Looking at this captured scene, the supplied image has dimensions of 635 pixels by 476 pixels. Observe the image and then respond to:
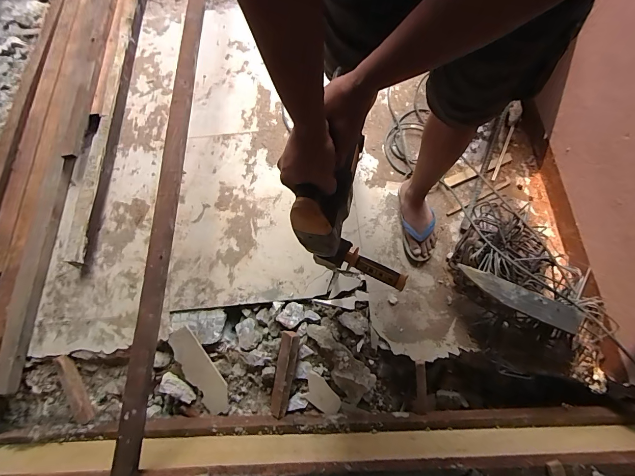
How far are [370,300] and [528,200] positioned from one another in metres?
0.612

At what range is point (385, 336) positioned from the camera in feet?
3.076

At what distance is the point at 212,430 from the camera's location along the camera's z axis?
0.897m

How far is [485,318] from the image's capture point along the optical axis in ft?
3.007

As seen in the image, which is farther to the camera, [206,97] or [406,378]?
[206,97]

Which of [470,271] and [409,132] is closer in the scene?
[470,271]

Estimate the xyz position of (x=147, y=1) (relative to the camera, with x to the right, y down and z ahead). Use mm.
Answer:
(-755, -1050, 1416)

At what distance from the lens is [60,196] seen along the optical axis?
3.499 ft

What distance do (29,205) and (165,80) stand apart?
2.170 feet

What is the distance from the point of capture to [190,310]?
0.985m

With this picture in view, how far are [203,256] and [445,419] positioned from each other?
2.852 feet

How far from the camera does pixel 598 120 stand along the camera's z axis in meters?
0.837

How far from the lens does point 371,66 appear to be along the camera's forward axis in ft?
1.289

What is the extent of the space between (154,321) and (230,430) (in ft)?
1.324

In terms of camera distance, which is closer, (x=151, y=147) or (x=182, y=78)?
(x=182, y=78)

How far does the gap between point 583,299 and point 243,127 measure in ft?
3.819

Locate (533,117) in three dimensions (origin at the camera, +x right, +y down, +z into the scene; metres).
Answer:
(0.744, -0.416, 1.099)

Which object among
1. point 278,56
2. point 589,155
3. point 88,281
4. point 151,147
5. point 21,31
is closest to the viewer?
point 278,56

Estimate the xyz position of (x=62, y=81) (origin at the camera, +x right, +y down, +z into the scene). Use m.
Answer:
(-0.967, -0.595, 1.211)

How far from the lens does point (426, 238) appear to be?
3.213 ft

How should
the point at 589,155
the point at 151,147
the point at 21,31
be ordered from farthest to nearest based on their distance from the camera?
the point at 21,31 > the point at 151,147 > the point at 589,155

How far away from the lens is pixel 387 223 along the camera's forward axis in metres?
1.037

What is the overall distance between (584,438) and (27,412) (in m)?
1.591
